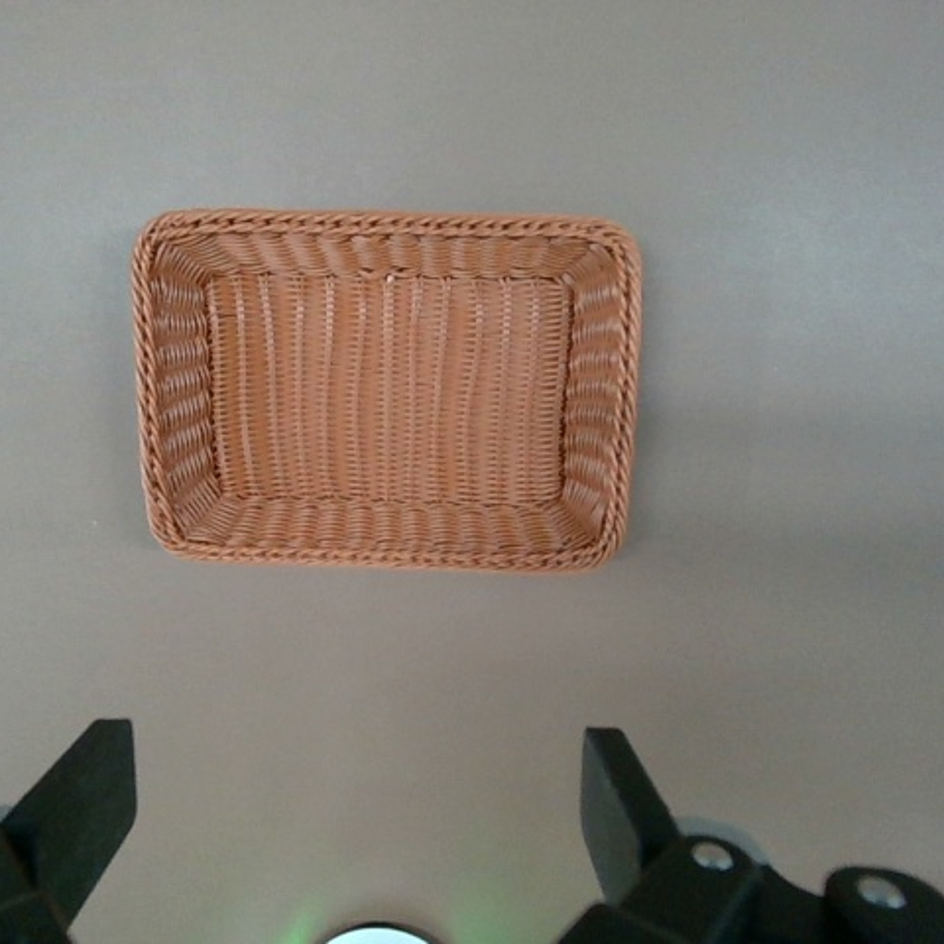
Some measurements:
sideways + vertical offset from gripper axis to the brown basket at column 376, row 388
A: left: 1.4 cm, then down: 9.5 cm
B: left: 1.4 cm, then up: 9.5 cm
B
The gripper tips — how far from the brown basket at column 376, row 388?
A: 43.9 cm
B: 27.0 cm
A
